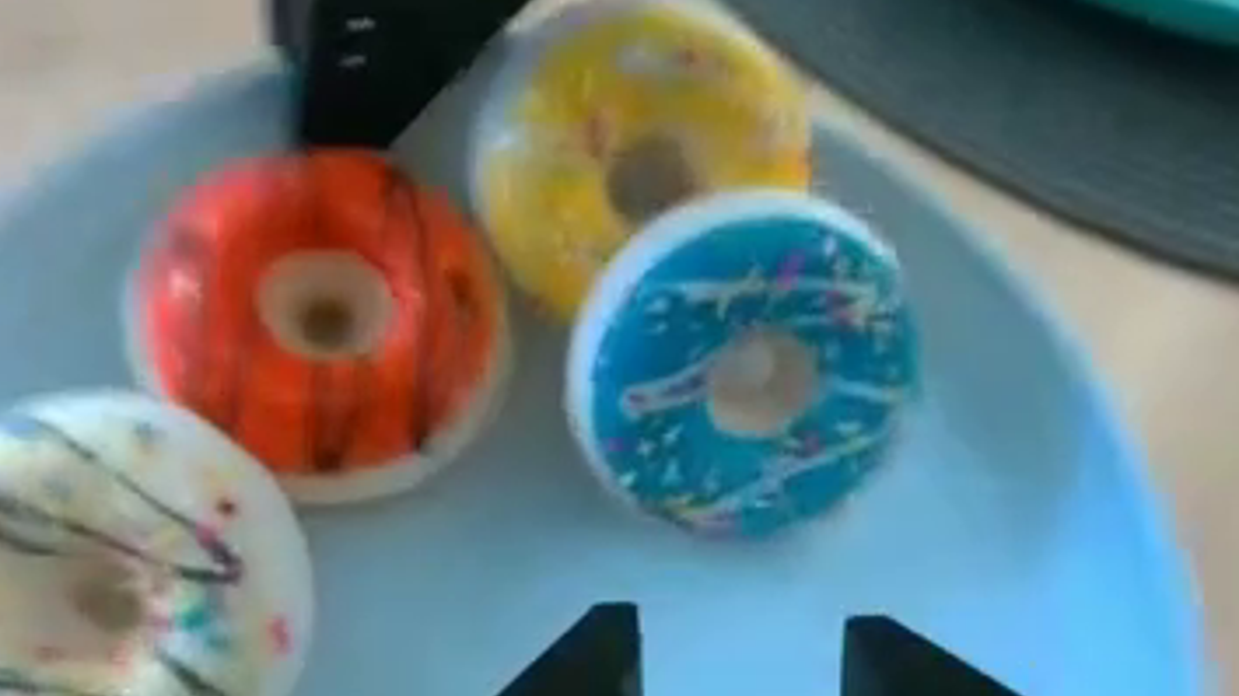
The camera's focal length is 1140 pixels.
camera depth of the pale blue plate at (999, 543) ... 19 centimetres
the orange striped donut at (313, 309) aperture needed ... 5 centimetres
true width of the blue-iced sprinkled donut at (740, 361) ... 5 centimetres
distance from camera to the orange striped donut at (313, 309) ... 15 centimetres
sensor-to-blue-iced sprinkled donut at (740, 361) distance ... 15 centimetres
